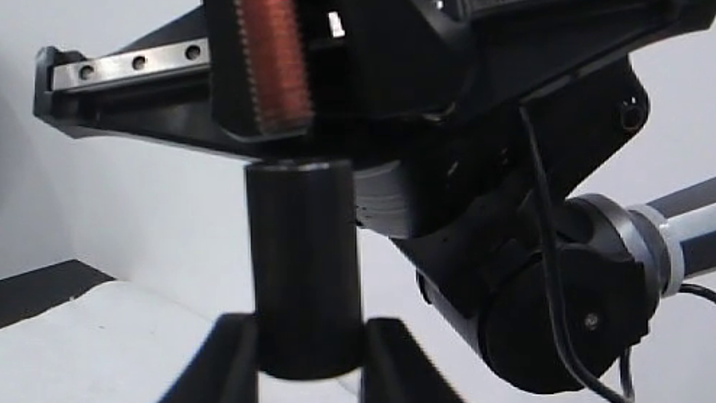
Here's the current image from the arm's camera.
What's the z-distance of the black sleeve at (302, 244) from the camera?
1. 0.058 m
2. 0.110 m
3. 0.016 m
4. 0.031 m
2
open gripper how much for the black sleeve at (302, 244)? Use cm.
1.7 cm
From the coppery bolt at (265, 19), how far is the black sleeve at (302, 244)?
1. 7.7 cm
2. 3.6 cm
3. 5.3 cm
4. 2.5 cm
2
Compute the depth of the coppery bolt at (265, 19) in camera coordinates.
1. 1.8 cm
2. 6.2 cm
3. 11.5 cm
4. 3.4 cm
3
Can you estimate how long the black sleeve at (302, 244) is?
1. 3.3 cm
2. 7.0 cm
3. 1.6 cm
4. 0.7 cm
1
